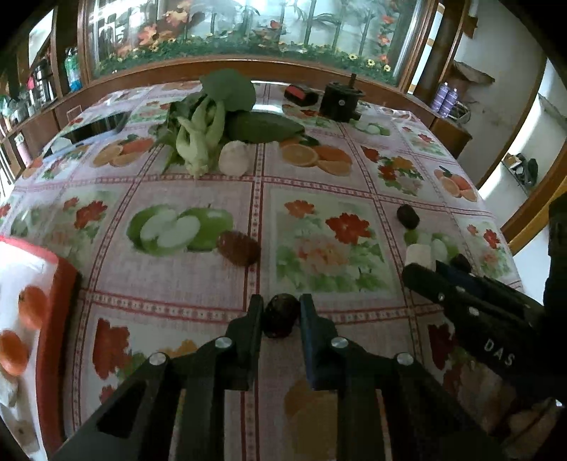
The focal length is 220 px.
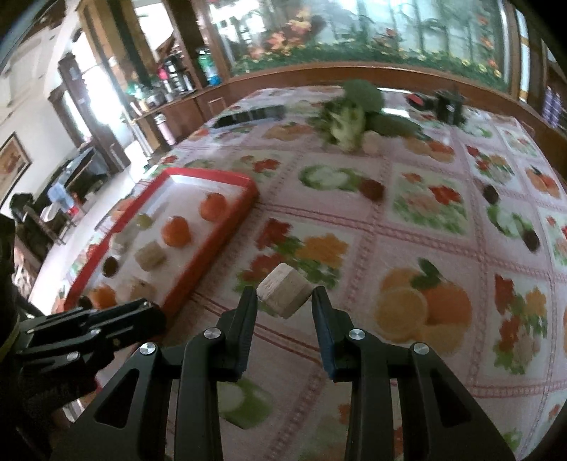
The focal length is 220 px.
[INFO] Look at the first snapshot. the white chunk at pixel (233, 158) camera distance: 17.5 centimetres.
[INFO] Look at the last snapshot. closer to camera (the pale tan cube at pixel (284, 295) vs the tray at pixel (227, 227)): The pale tan cube.
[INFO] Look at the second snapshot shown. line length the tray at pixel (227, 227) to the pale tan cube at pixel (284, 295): 12.5 centimetres.
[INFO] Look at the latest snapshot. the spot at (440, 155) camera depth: 23.6 centimetres.
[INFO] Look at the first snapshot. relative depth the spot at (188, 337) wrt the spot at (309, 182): -9.0 centimetres.
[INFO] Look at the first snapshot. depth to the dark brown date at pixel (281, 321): 11.2 centimetres.
